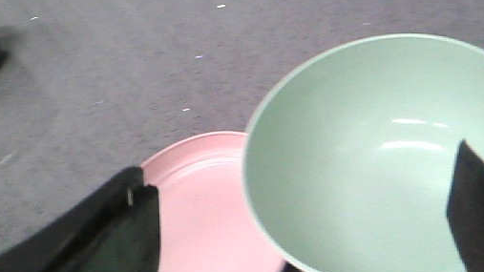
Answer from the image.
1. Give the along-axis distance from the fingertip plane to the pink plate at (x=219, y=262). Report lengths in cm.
20.6
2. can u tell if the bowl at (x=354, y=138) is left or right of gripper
right
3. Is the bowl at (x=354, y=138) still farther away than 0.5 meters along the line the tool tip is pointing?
No.
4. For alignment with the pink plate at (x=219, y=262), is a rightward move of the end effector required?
No.
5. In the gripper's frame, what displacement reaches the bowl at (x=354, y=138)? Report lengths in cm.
right: 5.0, then down: 12.8, then forward: 26.0
